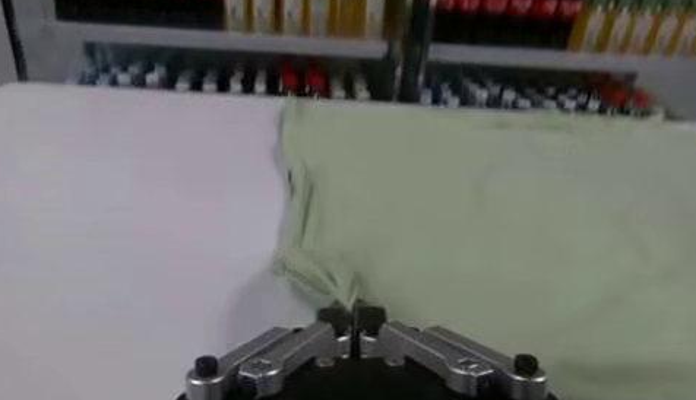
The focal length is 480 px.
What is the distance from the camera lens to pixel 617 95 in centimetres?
148.9

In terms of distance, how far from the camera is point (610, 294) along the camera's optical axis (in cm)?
36.2

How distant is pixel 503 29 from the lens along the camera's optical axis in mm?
1367

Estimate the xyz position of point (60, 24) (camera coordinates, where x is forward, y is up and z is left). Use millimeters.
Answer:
(1162, 442, 722)

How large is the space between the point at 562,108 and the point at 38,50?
57.82 inches

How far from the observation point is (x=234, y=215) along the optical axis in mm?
387

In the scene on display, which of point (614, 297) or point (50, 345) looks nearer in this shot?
point (50, 345)

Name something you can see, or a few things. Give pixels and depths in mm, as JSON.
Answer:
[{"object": "green T-shirt", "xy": [540, 213], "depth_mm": 449}]

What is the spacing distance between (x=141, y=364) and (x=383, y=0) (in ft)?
3.97

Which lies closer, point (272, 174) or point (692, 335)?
point (692, 335)

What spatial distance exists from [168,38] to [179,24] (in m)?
0.05

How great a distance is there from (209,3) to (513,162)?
0.99 meters

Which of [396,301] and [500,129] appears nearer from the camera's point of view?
[396,301]

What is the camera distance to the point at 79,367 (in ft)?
0.82

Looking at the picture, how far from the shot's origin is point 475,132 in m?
0.59

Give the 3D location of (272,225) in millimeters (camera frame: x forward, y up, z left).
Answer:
(381, -20, 60)

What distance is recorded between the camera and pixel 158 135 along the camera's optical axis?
0.49 meters

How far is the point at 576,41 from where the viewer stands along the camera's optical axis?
140.3 cm
